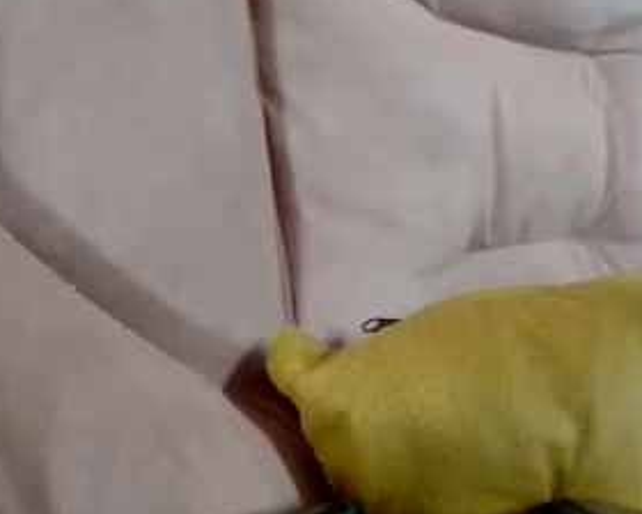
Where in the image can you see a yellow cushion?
(590, 395)

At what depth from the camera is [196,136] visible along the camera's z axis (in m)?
0.120

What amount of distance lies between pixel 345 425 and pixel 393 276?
97 mm

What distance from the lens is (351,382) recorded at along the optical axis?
87 millimetres

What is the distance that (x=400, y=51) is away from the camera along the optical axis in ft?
0.548

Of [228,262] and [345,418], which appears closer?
[345,418]

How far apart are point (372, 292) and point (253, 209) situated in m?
0.065

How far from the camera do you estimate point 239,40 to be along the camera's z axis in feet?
0.456

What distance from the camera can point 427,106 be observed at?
0.170 m

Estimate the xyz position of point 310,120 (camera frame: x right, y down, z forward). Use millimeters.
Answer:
(-6, -60, 160)

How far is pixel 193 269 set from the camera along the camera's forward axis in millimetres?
118

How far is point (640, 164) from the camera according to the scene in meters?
0.189

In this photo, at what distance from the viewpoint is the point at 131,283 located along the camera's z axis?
10.2 cm

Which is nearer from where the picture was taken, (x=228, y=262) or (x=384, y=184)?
(x=228, y=262)

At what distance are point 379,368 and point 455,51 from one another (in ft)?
0.590

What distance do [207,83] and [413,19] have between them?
11.5cm

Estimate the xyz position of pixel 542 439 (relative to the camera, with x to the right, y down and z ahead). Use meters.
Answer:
(0.053, 0.045, 0.066)

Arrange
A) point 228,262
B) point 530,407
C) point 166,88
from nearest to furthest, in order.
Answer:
point 530,407 < point 166,88 < point 228,262
